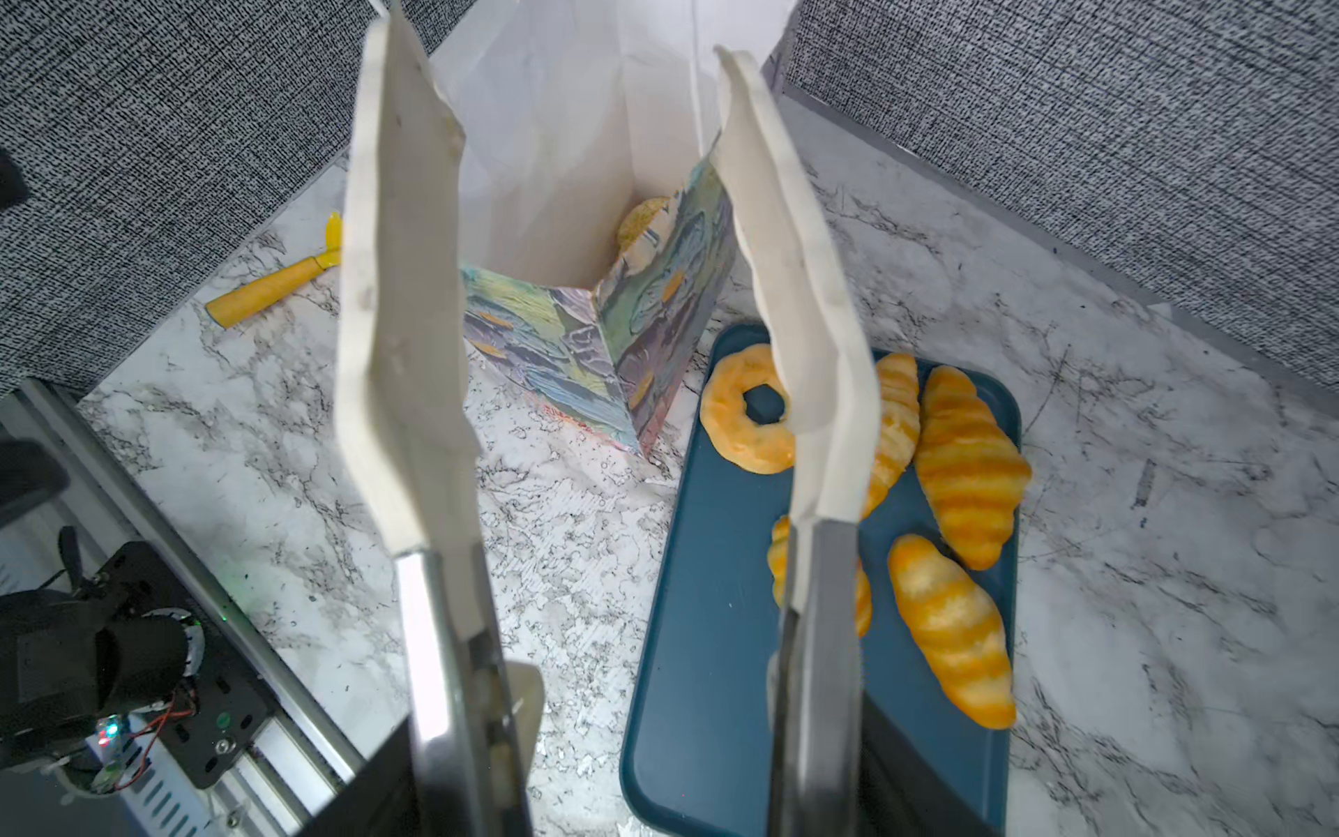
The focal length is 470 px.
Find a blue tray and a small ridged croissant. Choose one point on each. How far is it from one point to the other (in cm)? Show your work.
Blue tray: pixel (699, 736), depth ≈ 35.4 cm
Small ridged croissant: pixel (899, 411), depth ≈ 36.5 cm
Offset across the image ≈ 27.9 cm
Depth offset = 36.5 − 35.4 = 1.1 cm
Total distance = √(offset across the image² + depth offset²) = √(27.9² + 1.1²) = 27.9 cm
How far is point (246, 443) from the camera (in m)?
0.44
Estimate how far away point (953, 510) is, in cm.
36.1
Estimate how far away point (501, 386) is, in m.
0.44
